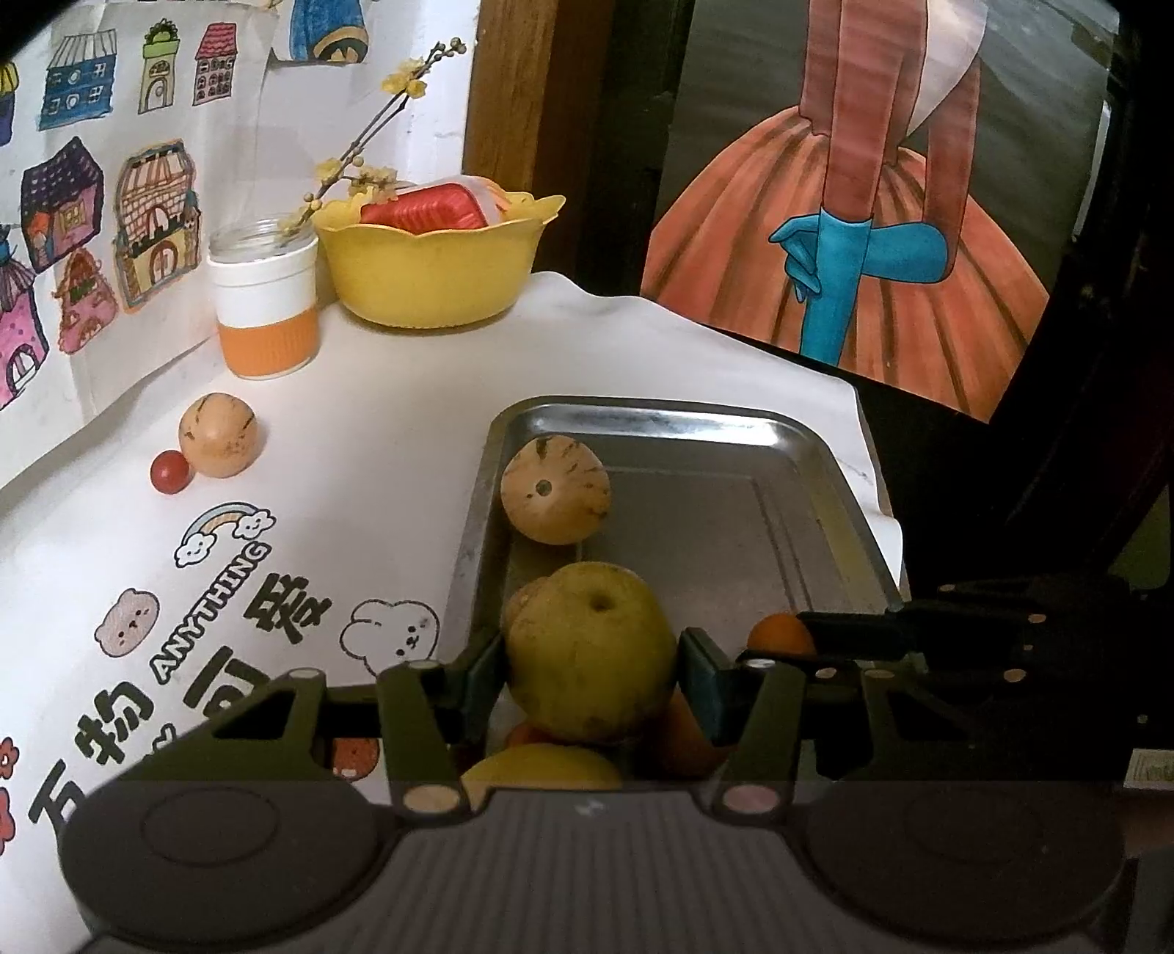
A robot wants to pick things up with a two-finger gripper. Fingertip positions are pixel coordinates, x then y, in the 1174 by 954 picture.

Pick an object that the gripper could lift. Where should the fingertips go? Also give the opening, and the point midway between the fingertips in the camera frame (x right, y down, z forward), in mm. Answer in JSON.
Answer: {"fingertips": [[139, 484], [270, 428]], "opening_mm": 87, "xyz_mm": [-215, -30, 247]}

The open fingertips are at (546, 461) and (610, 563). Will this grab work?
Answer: Yes

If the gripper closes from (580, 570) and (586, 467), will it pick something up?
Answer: Yes

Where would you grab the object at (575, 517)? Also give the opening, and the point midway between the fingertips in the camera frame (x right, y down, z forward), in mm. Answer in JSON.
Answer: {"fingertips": [[473, 494], [635, 520]], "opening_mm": 77, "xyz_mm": [-17, -1, 254]}

